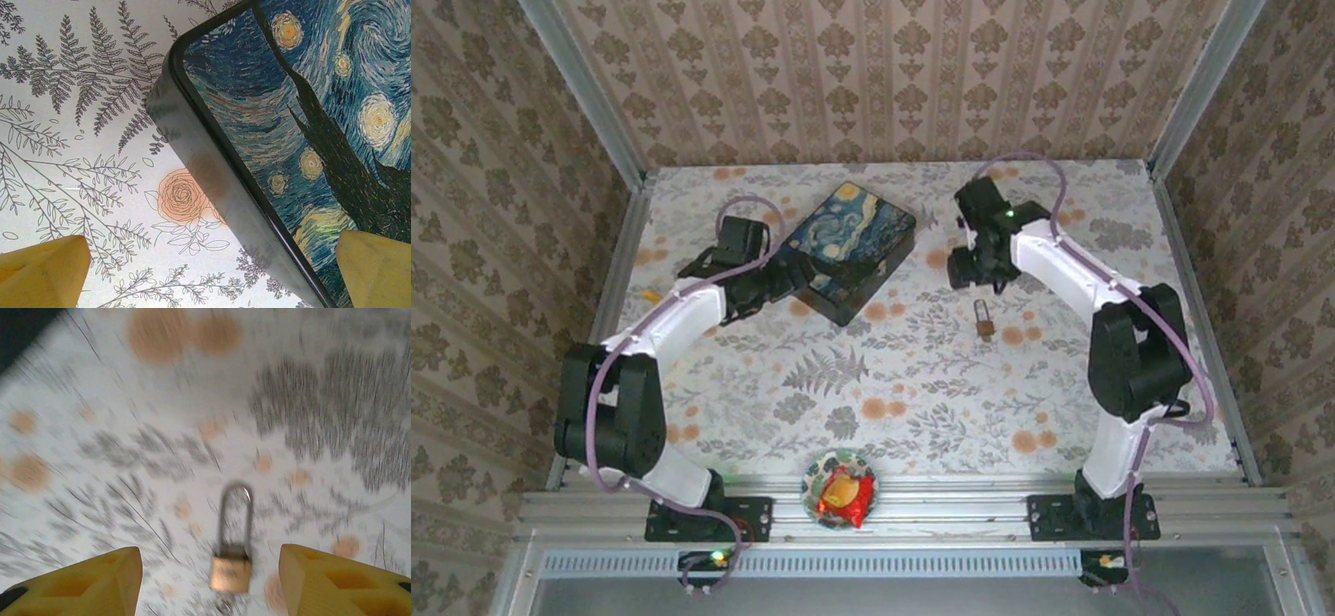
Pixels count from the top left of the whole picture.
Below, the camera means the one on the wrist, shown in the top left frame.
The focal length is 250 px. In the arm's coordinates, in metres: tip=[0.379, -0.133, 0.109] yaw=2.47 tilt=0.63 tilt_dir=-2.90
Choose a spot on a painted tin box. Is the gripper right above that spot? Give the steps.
Painted tin box: at (302, 128)
Going straight down, the gripper lands at: (158, 207)
Gap right in the picture ≈ 0.049 m
Gap up in the picture ≈ 0.047 m
Picture right, in the arm's axes = (cos(yaw), sin(yaw)) = (cos(2.47), sin(2.47)) = (-0.783, 0.622)
Picture up, in the arm's axes = (-sin(yaw), cos(yaw)) = (-0.622, -0.783)
Move = gap right * picture right + gap up * picture up = 0.049 * (-0.783, 0.622) + 0.047 * (-0.622, -0.783) = (-0.068, -0.006) m
Goal = tip + move = (0.379, -0.133) + (-0.068, -0.006) = (0.311, -0.139) m
Length of the move = sqrt((-0.068)^2 + (-0.006)^2) = 0.068 m
Lined up (within 0.02 m)? 0.068 >= 0.02, so no
